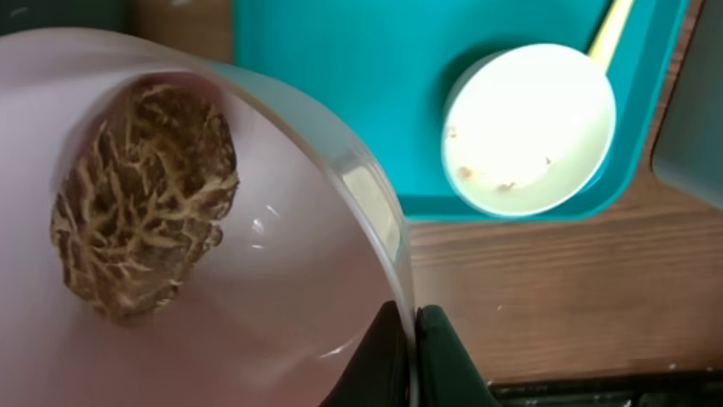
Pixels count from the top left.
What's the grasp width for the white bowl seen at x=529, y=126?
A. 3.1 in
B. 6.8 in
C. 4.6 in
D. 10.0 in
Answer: C
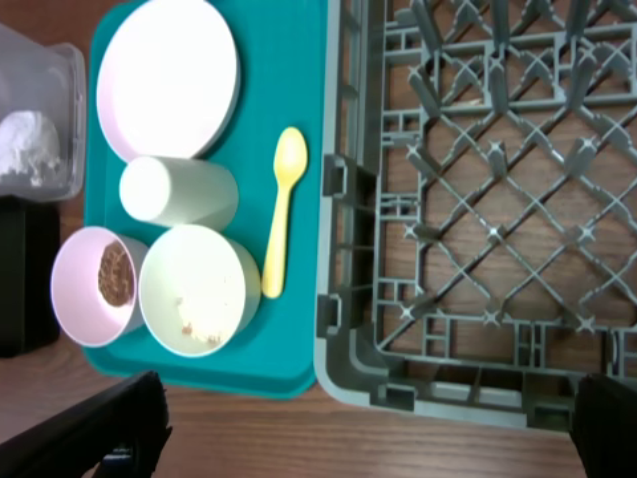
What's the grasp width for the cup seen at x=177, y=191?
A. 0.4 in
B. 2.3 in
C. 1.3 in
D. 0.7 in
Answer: B
